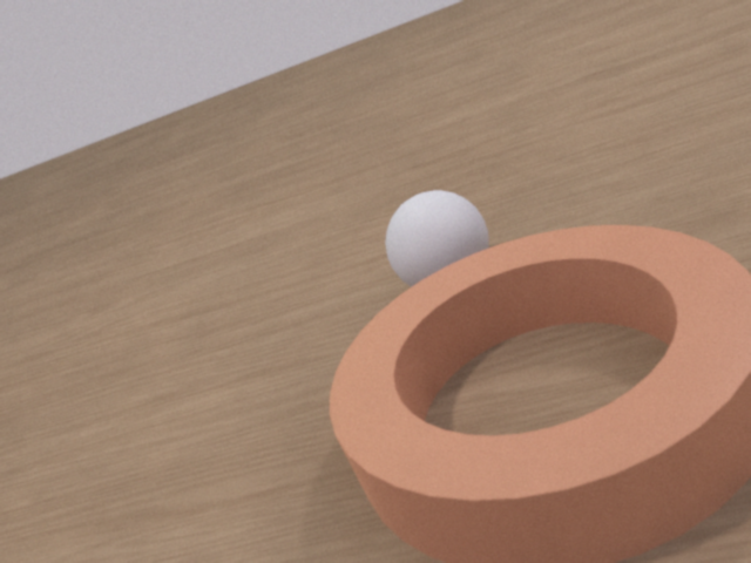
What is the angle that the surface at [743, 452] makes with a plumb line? 0 deg
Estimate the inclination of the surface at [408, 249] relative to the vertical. 25 deg
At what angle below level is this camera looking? 26 deg
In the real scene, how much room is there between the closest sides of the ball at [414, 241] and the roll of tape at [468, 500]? 1.1 cm
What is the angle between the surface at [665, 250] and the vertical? 90 deg
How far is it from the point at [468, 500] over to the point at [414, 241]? 12.3 cm
